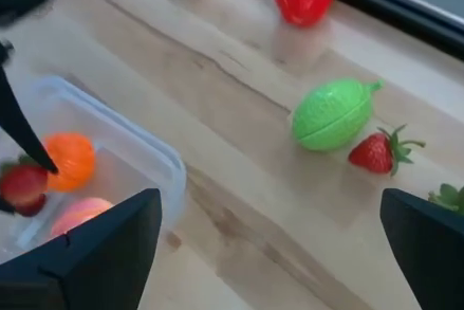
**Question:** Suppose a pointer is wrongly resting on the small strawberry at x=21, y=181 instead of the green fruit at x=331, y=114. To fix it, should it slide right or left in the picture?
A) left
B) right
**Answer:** B

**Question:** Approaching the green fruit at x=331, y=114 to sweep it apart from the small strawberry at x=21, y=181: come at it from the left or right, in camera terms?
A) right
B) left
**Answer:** B

